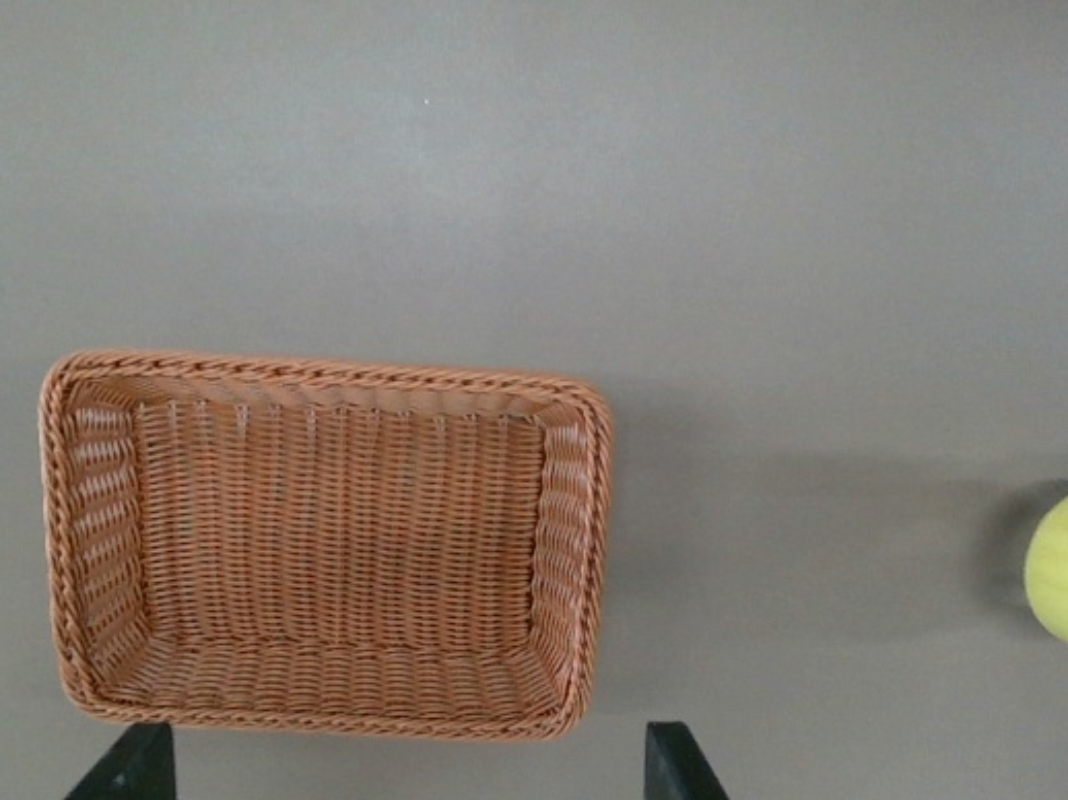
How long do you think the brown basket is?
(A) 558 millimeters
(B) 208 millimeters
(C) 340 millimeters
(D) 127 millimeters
C
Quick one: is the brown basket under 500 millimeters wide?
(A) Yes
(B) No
A
